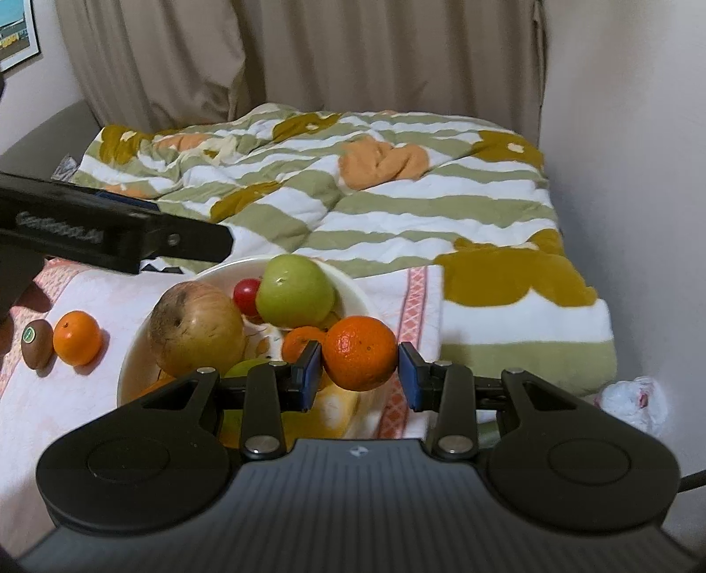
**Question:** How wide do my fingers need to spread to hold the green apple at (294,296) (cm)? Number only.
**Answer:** 5.6

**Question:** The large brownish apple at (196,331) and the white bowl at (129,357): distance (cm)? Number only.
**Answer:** 8.5

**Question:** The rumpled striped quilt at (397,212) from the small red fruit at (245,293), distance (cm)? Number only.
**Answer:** 47.6

